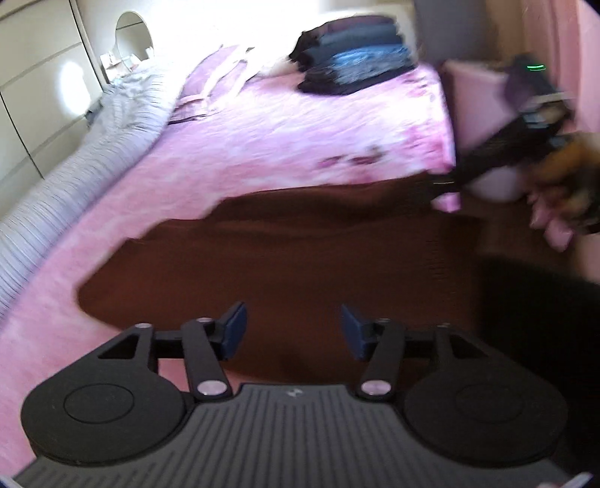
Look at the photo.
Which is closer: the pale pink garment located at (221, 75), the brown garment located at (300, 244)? the brown garment
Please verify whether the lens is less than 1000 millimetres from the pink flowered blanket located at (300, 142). yep
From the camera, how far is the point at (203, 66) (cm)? 88.5 centimetres
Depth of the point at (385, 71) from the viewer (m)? 0.681 metres
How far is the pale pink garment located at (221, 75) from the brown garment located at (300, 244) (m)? 0.915 metres
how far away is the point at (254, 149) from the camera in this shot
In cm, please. 53.9 centimetres
